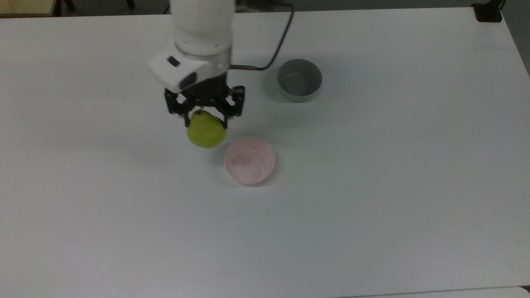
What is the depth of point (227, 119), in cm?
71.7
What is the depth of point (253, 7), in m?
0.567
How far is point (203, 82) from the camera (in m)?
0.584
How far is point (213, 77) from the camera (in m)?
0.587
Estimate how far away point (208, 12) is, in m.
0.468
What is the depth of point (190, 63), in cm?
53.3
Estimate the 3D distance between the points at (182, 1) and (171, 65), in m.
0.103
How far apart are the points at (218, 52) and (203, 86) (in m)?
0.077
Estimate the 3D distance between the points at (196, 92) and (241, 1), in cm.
16.0
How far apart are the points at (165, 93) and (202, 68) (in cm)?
13.1
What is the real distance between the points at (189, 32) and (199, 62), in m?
0.050
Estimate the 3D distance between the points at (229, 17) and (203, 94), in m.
0.148
